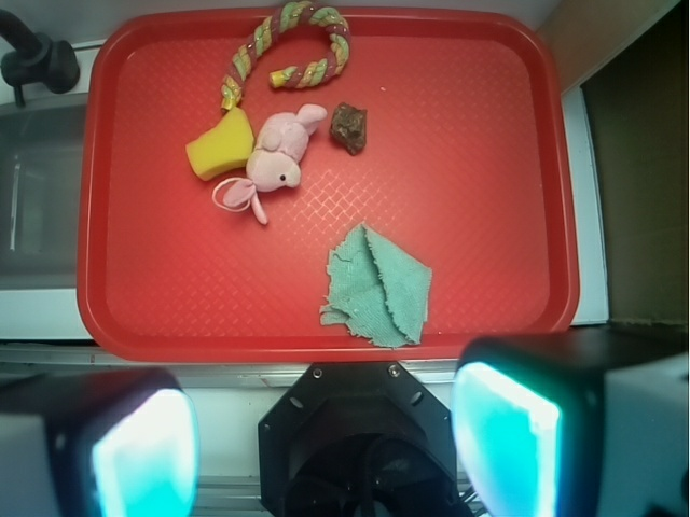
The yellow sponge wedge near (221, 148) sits 0.270 m from the camera.
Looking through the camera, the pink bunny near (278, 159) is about 0.262 m away.
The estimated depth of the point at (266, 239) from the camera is 0.294 m.
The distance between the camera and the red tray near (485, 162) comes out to 0.305 m.
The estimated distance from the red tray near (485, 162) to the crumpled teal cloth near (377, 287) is 0.147 m.
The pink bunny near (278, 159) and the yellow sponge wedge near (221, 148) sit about 0.047 m from each other.
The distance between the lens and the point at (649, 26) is 0.207 m.
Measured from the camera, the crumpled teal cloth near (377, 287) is 0.281 m away.
